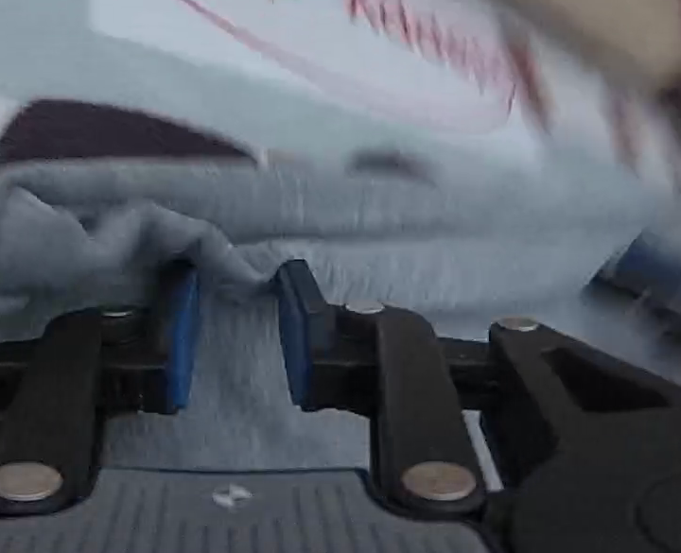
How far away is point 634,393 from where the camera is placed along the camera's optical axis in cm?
8.8

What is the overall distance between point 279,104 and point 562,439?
0.637 feet

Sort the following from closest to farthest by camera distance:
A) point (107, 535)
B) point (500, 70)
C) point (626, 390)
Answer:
point (107, 535) < point (626, 390) < point (500, 70)

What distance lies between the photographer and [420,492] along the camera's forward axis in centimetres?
6.8

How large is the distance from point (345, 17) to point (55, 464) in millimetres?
272

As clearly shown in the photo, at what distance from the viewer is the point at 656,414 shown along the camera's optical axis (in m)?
0.08

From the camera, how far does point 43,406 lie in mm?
77

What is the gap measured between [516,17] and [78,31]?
1.227 feet

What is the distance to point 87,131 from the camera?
178 mm

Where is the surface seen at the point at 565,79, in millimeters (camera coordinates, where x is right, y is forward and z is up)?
(184, 531, 150)

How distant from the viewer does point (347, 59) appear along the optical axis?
290 mm

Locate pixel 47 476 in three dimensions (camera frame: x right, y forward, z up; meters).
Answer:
(-0.029, 0.065, -0.021)

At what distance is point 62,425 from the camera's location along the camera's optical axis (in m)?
0.07

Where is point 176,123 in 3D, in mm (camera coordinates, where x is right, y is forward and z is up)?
(-49, 205, 46)

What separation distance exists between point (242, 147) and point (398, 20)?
159mm

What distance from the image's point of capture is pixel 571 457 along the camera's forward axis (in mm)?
72

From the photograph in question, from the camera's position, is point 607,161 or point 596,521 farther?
point 607,161

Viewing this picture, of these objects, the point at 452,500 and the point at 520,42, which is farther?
the point at 520,42

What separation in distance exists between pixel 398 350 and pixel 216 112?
143 millimetres

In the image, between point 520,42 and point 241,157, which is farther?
point 520,42

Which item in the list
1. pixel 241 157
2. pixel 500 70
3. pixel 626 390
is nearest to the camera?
pixel 626 390

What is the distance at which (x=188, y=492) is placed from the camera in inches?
2.58

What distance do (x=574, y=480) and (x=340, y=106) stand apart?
22.5 cm
